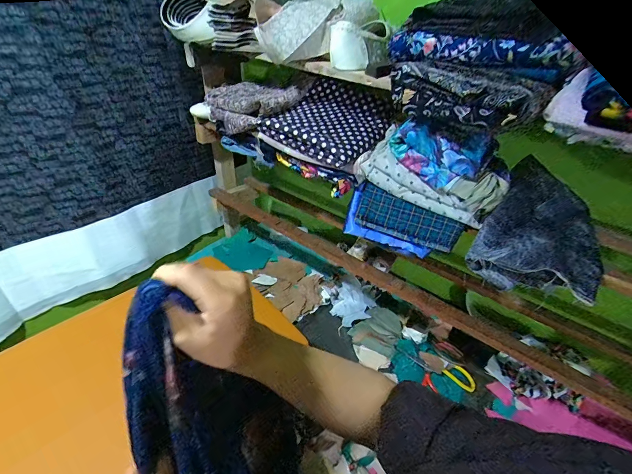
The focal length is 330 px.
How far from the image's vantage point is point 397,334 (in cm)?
95.7

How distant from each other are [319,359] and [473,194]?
1.410ft

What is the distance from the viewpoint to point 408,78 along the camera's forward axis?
531 millimetres

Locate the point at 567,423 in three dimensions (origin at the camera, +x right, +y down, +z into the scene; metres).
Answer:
(0.610, 0.451, 0.789)

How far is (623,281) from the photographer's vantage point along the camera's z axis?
504 mm

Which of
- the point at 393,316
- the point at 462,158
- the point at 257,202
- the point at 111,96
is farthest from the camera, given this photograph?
the point at 257,202

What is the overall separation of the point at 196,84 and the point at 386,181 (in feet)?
2.248

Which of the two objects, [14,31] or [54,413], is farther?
[54,413]

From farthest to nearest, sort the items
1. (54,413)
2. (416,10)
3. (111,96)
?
(111,96), (54,413), (416,10)

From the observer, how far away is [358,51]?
0.629 meters

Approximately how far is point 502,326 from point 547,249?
647 millimetres

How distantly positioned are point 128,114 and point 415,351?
1.029 meters

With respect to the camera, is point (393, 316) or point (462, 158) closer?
point (462, 158)

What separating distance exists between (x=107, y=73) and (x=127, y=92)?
2.54 inches

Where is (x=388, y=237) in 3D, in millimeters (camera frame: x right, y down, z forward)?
(155, 1, 692)

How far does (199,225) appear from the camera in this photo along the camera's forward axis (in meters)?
1.277

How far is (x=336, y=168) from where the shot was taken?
687mm

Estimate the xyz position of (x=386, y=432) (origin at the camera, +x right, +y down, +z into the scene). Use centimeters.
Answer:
(6.9, 19.1, 31.9)

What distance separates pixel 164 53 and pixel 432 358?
3.629 ft

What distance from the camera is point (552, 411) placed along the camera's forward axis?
2.642ft

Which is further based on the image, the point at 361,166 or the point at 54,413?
the point at 54,413

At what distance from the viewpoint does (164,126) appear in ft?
3.242

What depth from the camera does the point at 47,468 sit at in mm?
686
